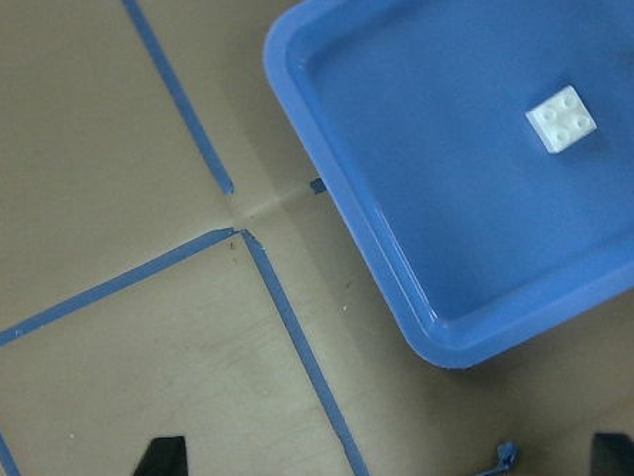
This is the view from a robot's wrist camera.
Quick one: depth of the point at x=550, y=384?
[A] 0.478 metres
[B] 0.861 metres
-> [A]
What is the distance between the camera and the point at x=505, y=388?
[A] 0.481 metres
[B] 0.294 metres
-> [A]
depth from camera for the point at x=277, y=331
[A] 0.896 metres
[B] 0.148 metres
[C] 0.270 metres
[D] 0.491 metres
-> [D]
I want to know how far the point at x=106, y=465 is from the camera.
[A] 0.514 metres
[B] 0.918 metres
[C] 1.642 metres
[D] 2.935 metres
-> [A]
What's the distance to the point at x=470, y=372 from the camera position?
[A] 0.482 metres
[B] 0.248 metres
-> [A]
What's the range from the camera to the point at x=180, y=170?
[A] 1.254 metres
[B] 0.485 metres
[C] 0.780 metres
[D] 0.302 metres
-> [B]
